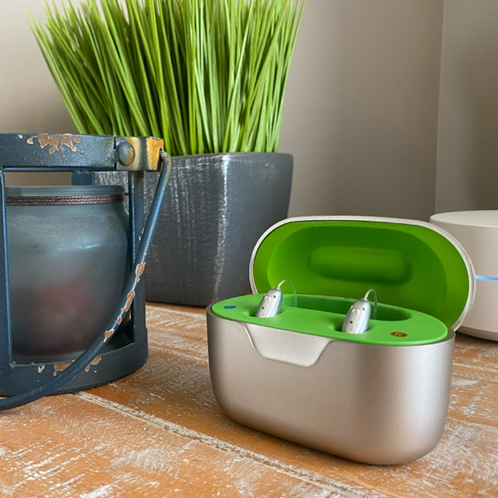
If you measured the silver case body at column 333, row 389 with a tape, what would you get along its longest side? about 8.5 cm
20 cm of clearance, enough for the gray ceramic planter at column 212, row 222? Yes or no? yes
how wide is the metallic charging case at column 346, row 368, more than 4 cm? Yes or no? yes
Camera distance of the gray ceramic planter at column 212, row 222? about 47.1 cm
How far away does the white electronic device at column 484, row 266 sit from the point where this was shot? about 39.6 cm
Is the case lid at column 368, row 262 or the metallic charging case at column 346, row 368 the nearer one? the metallic charging case
